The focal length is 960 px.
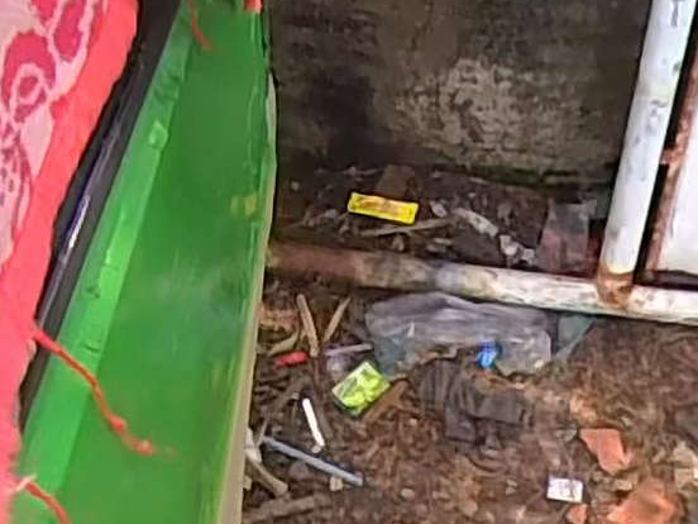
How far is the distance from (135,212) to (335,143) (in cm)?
121.7

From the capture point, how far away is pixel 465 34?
60.86 inches

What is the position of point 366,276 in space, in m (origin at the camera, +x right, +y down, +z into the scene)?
(0.028, 0.024, 1.586)

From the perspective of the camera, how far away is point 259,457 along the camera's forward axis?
1461 millimetres

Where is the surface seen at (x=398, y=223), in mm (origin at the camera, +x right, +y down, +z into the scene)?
(89, -69, 1707)

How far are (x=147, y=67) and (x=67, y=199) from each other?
0.13m

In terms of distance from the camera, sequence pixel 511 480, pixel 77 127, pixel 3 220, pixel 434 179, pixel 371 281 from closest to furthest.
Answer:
1. pixel 3 220
2. pixel 77 127
3. pixel 511 480
4. pixel 371 281
5. pixel 434 179

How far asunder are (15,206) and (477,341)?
1.19 meters

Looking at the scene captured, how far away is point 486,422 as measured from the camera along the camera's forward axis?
1486 millimetres

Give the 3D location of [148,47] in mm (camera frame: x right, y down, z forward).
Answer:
(-122, -130, 572)

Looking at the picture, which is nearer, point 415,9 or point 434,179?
point 415,9

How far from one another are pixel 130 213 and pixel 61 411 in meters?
0.13

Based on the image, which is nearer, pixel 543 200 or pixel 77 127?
pixel 77 127

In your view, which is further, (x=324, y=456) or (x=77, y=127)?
(x=324, y=456)

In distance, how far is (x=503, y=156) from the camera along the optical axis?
1717mm

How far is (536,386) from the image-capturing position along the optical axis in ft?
5.00

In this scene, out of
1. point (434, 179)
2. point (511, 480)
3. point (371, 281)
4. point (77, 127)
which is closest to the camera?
point (77, 127)

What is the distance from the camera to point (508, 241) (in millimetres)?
1667

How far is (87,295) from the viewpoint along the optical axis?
478mm

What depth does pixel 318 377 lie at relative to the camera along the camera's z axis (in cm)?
153.8

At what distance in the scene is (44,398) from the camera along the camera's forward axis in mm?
427

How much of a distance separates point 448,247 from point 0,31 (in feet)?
4.20

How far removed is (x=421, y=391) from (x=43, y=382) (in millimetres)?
1134
